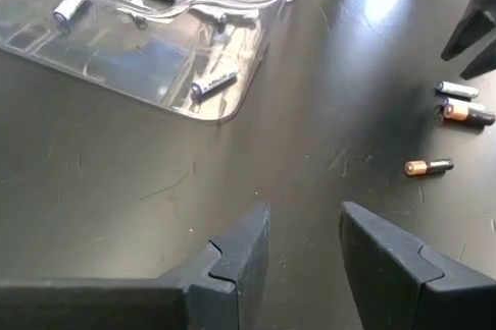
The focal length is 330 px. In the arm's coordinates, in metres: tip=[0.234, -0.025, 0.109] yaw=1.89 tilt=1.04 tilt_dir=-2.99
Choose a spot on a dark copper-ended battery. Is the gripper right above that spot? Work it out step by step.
Dark copper-ended battery: pixel (418, 167)
Where the gripper would land: (247, 298)
Error right in the image ≈ 0.127 m
Error up in the image ≈ 0.102 m
Image right, in the arm's axes = (cos(yaw), sin(yaw)) = (cos(1.89), sin(1.89)) = (-0.314, 0.949)
Image up, in the arm's axes = (-sin(yaw), cos(yaw)) = (-0.949, -0.314)
Move = error right × image right + error up × image up = 0.127 × (-0.314, 0.949) + 0.102 × (-0.949, -0.314) = (-0.137, 0.088) m
Target = tip + move = (0.234, -0.025) + (-0.137, 0.088) = (0.097, 0.063) m
Distance to move = √((-0.137)² + 0.088²) = 0.163 m
Lined up (within 0.02 m)? 0.163 ≥ 0.02, so no
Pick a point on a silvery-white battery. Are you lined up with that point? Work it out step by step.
Silvery-white battery: pixel (448, 88)
Where the gripper would land: (247, 298)
Error right in the image ≈ 0.190 m
Error up in the image ≈ 0.208 m
Image right, in the arm's axes = (cos(yaw), sin(yaw)) = (cos(1.89), sin(1.89)) = (-0.314, 0.949)
Image up, in the arm's axes = (-sin(yaw), cos(yaw)) = (-0.949, -0.314)
Move = error right × image right + error up × image up = 0.190 × (-0.314, 0.949) + 0.208 × (-0.949, -0.314) = (-0.257, 0.115) m
Target = tip + move = (0.234, -0.025) + (-0.257, 0.115) = (-0.023, 0.090) m
Distance to move = √((-0.257)² + 0.115²) = 0.282 m
Lined up (within 0.02 m)? 0.282 ≥ 0.02, so no
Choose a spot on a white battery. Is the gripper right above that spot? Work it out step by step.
White battery: pixel (203, 86)
Where the gripper would land: (247, 298)
Error right in the image ≈ -0.045 m
Error up in the image ≈ 0.152 m
Image right, in the arm's axes = (cos(yaw), sin(yaw)) = (cos(1.89), sin(1.89)) = (-0.314, 0.949)
Image up, in the arm's axes = (-sin(yaw), cos(yaw)) = (-0.949, -0.314)
Move = error right × image right + error up × image up = -0.045 × (-0.314, 0.949) + 0.152 × (-0.949, -0.314) = (-0.130, -0.090) m
Target = tip + move = (0.234, -0.025) + (-0.130, -0.090) = (0.104, -0.115) m
Distance to move = √((-0.130)² + (-0.090)²) = 0.158 m
Lined up (within 0.02 m)? 0.158 ≥ 0.02, so no
